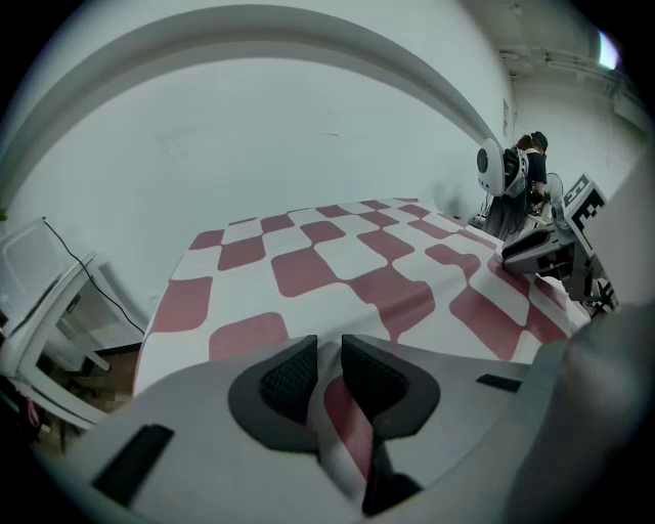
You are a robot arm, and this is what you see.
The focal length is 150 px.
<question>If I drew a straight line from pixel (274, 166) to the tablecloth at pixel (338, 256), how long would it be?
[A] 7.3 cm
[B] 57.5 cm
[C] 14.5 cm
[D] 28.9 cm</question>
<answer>B</answer>
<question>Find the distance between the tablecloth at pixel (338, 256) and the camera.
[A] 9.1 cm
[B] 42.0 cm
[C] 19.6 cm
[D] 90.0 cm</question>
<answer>C</answer>
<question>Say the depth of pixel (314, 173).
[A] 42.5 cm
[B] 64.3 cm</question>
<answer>B</answer>
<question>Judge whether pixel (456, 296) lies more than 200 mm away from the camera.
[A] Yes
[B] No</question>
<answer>B</answer>
